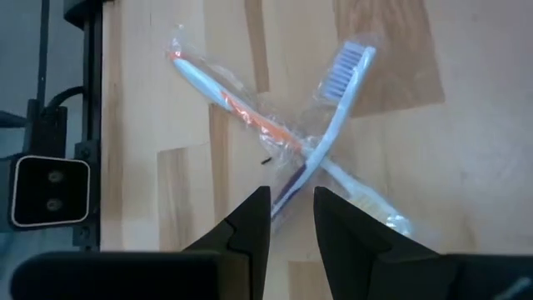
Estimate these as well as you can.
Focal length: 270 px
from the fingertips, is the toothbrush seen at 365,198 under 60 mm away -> Yep
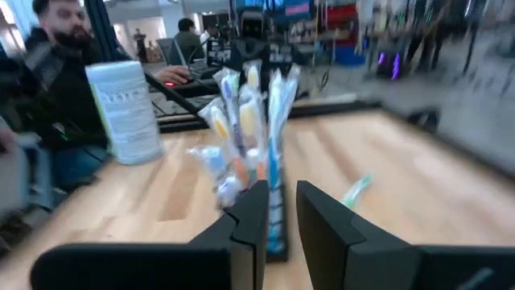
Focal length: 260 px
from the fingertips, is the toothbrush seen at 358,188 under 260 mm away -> Nope
